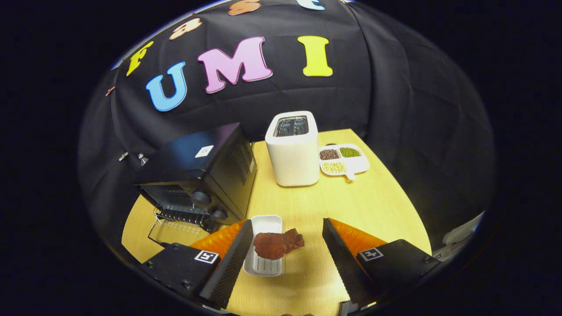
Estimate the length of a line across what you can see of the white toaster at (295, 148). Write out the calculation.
Physical size ~ 11.3 cm
Opposite edges: (268, 150), (318, 147)
Size in pixels = sqrt((318 - 268)**2 + (150 - 147)**2) = 50 px
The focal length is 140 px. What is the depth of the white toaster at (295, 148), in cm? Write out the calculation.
Distance = focal length * physical size / size in pixels = 140 * 11.3 / 50 = 31.6 cm
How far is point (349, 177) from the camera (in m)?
0.352
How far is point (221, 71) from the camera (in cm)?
51.6
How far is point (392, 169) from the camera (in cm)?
72.7
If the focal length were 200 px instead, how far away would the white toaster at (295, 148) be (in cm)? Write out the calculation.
Distance = focal length * physical size / size in pixels = 200 * 11.3 / 50 = 45.2 cm
